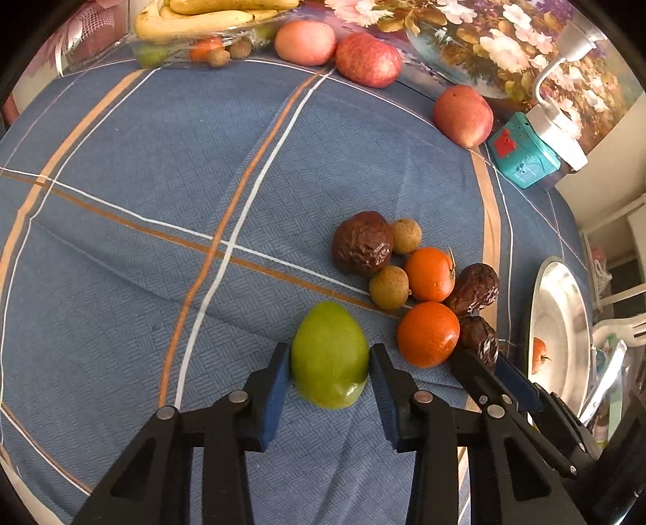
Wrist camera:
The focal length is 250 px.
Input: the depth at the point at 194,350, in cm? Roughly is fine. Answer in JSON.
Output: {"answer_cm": 11}
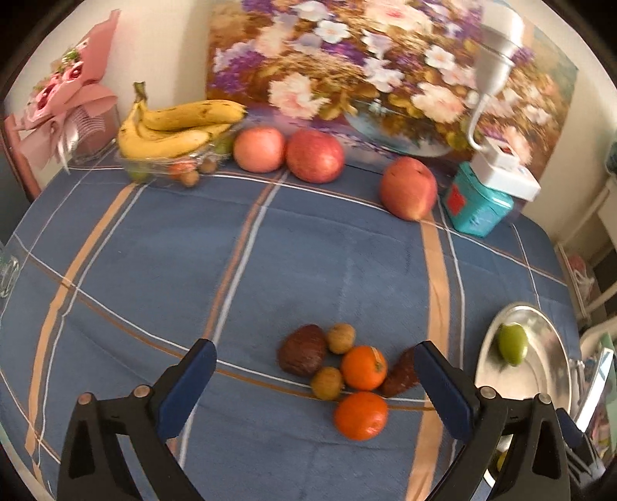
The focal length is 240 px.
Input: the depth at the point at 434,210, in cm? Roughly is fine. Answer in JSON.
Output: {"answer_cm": 30}
